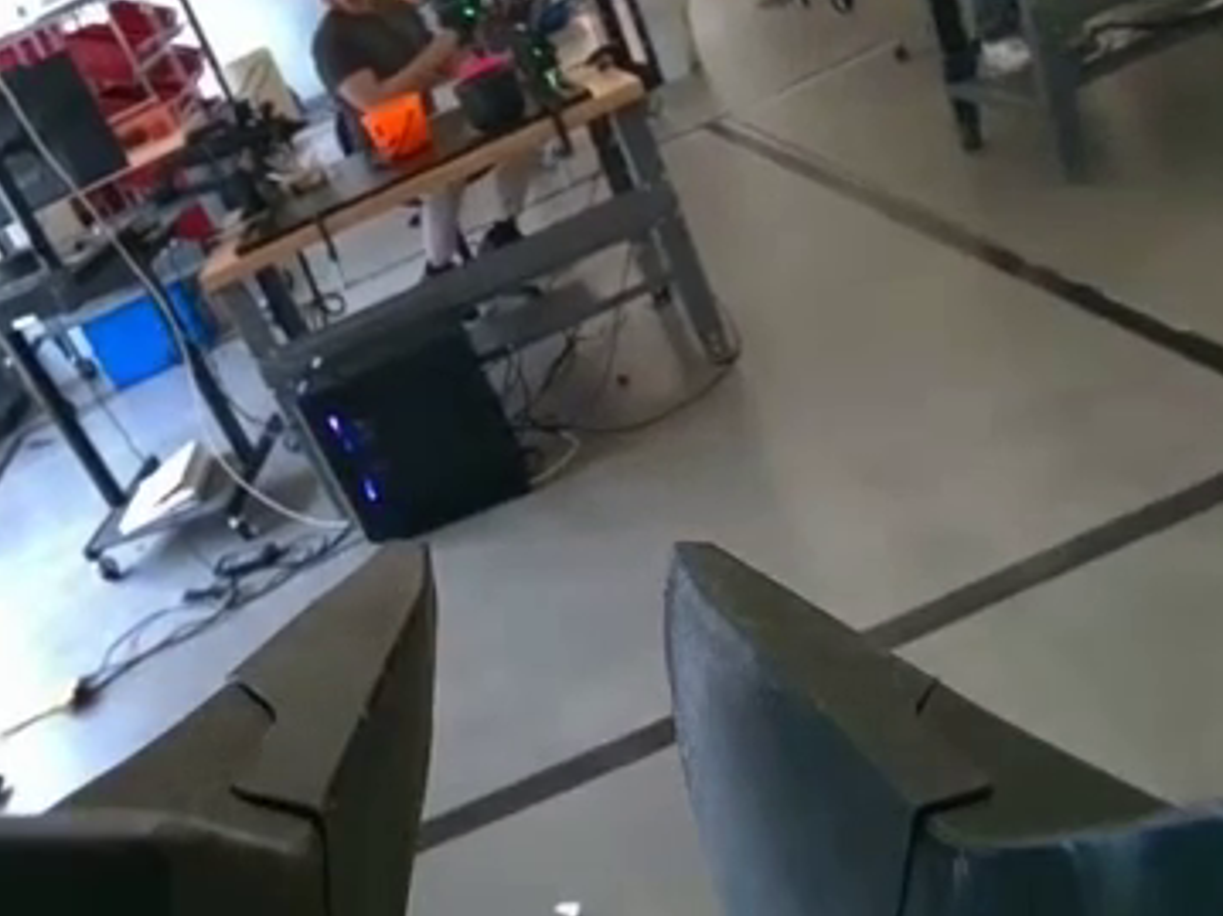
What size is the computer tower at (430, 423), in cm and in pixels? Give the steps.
Real size ≈ 48.5 cm
Edge pixels: (333, 466), (495, 396)
Size in pixels = sqrt((495 - 333)^2 + (466 - 396)^2) = 176 px
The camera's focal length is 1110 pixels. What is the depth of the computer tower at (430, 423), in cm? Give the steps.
Depth = focal length * real size / size in pixels = 1110 * 48.5 / 176 = 305.9 cm
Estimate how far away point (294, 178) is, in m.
3.576
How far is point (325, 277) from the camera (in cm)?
366.4
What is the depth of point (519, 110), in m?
3.167
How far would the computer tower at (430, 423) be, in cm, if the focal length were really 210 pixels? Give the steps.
Depth = focal length * real size / size in pixels = 210 * 48.5 / 176 = 57.9 cm
